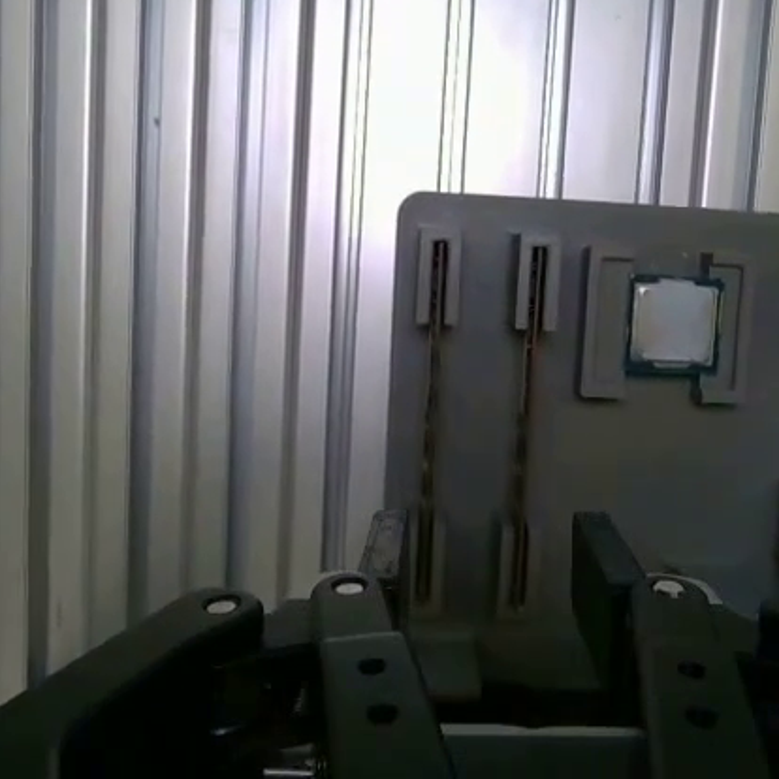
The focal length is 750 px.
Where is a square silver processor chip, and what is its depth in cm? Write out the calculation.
Position in the image: (672, 318)
Endpoints: (671, 371), (676, 279)
Apparent span = √((676 − 671)² + (371 − 279)²) = 92 px
Physical span ≈ 3.5 cm
Distance = focal length × physical span ÷ apparent span = 750 × 3.5 ÷ 92 = 28.5 cm
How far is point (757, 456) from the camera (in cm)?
29.6
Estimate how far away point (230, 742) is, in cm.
10.2
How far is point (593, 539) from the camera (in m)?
0.141
